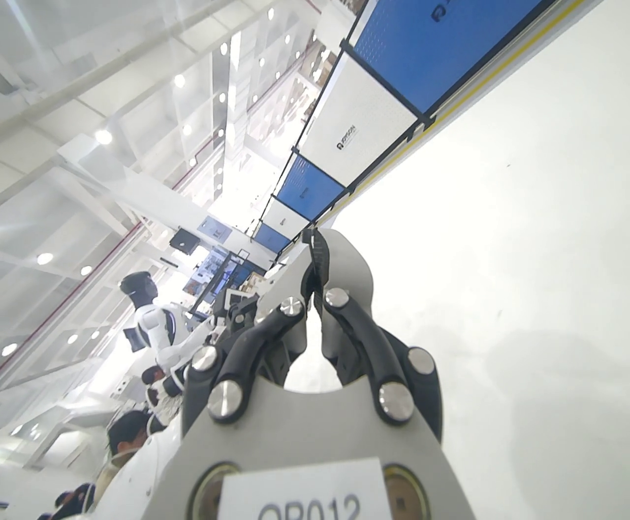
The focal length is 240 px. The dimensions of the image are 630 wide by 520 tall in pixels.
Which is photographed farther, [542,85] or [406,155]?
[406,155]

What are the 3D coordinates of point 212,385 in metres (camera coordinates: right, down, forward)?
(-0.032, 0.042, 0.066)

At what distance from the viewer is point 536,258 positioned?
0.17 m

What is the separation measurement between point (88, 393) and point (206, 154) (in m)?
6.86

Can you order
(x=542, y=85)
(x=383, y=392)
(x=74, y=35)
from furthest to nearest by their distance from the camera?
(x=74, y=35) → (x=542, y=85) → (x=383, y=392)

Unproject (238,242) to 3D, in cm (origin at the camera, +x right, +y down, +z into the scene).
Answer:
(-191.1, -13.7, 524.2)

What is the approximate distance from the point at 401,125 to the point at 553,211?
2.50 m

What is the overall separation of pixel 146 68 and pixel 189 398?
258.35 inches

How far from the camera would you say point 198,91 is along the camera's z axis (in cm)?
552.0

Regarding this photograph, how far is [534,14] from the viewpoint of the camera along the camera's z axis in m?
1.40

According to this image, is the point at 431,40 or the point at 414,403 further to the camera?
the point at 431,40

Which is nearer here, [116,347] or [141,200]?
[141,200]

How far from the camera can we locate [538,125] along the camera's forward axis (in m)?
0.24

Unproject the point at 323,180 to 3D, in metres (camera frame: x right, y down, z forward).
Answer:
(0.067, -0.986, 3.294)

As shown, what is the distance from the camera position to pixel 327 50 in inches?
247.16

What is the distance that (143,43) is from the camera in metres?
4.31

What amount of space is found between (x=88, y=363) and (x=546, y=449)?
8556 mm

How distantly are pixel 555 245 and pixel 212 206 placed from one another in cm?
735.7

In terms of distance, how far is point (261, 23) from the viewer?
18.855 feet

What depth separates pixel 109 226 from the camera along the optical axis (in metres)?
5.51

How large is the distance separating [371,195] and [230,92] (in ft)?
24.03

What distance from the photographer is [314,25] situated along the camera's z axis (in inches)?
242.79

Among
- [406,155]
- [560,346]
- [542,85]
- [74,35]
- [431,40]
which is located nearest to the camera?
[560,346]
